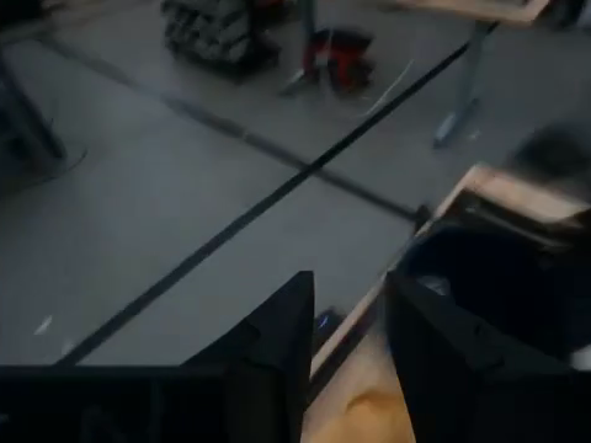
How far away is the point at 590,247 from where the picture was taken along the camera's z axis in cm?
22.0

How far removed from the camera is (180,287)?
1.807 meters

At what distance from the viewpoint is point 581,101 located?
269.6 centimetres

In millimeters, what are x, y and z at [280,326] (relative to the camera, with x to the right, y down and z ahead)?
(-3, 19, 72)

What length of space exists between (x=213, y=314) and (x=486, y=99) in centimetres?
240.8

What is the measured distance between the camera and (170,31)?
353.1 centimetres

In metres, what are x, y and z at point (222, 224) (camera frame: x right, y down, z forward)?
(-0.374, 0.016, 2.080)

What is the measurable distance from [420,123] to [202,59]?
1.948m

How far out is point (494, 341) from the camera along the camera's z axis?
65 millimetres

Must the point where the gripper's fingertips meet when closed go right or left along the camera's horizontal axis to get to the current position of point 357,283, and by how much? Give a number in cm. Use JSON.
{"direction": "right", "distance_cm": 25.7}

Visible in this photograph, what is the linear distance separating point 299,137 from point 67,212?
4.652 feet

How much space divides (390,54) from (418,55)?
0.231 metres

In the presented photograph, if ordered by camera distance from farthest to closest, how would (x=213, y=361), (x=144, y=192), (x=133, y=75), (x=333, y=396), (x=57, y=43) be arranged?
1. (x=57, y=43)
2. (x=133, y=75)
3. (x=144, y=192)
4. (x=333, y=396)
5. (x=213, y=361)

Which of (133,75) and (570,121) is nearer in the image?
(570,121)

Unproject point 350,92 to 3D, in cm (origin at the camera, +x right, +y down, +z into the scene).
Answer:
(41.3, -96.5, 297.9)

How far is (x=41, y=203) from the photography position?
7.603ft

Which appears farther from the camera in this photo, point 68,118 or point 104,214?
point 68,118

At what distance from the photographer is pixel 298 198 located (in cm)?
217.2

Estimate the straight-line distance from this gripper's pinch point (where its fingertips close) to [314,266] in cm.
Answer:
172.9

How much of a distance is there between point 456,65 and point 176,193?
2.470m

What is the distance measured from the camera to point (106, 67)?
360.5cm

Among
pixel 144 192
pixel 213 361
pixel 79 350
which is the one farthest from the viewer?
pixel 144 192

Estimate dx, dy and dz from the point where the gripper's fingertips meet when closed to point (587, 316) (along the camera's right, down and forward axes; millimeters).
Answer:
(149, 34, 106)

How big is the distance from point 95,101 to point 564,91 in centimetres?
353.5

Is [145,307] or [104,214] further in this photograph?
[104,214]

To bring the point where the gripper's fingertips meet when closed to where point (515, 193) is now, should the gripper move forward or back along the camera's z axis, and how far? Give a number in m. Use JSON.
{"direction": "forward", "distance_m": 0.735}

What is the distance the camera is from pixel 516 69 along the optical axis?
3075 millimetres
